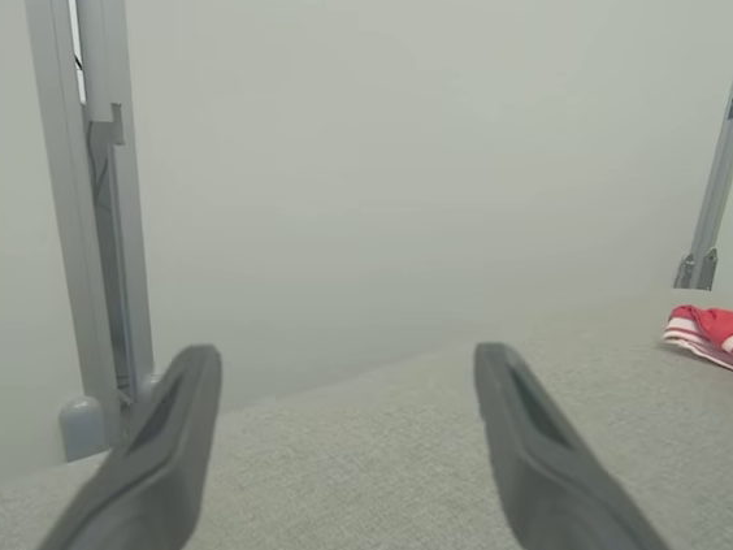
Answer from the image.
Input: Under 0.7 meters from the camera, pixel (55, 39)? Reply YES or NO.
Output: YES
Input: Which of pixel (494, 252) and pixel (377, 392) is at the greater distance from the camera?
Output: That would be pixel (494, 252).
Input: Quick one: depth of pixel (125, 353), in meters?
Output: Roughly 0.618 meters from the viewpoint.
